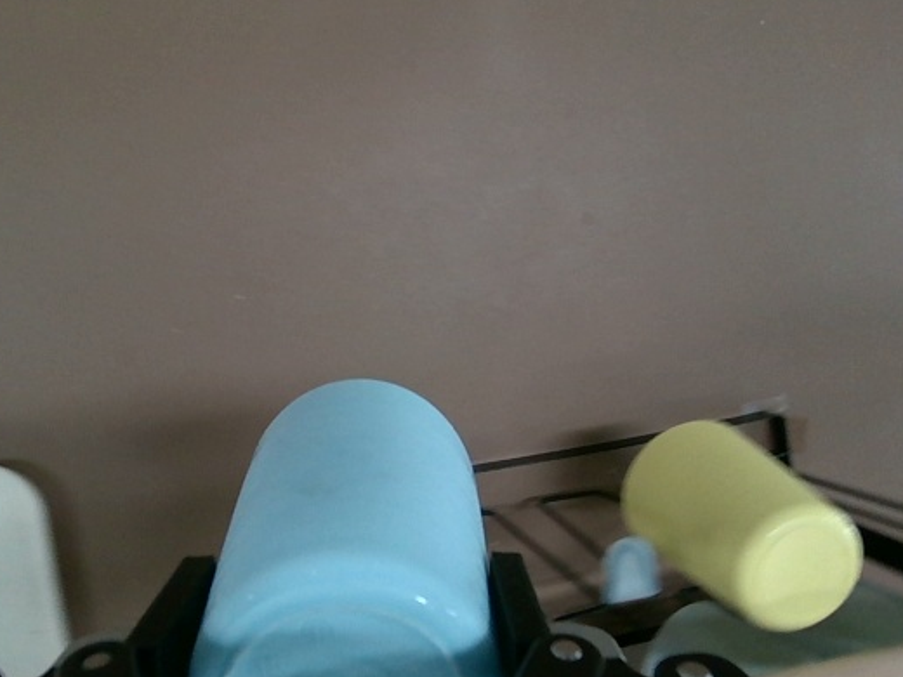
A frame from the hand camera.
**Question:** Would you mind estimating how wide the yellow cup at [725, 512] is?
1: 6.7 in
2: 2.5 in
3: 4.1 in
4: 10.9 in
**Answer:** 2: 2.5 in

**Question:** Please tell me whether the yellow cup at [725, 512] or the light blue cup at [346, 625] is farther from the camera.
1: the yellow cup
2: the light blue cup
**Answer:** 1: the yellow cup

